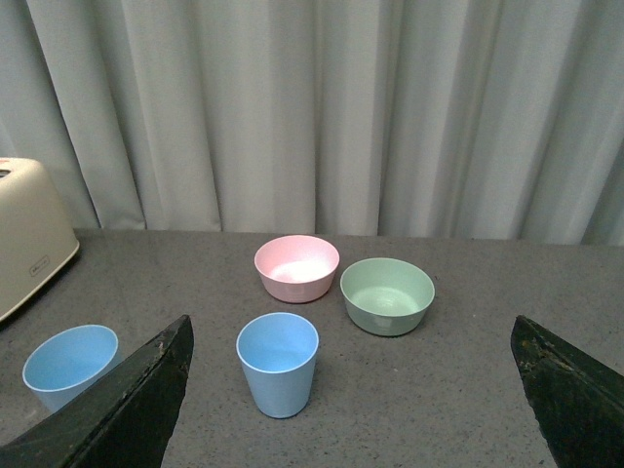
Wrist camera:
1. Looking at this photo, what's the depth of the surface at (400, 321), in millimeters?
454mm from the camera.
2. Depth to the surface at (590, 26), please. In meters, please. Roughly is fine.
About 0.54m from the camera.
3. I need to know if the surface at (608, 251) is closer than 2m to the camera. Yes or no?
yes
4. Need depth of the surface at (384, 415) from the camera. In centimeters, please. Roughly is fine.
About 39cm.
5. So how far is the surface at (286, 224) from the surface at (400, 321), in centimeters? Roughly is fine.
Best guess: 31cm.
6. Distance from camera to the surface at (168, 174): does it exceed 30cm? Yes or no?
yes
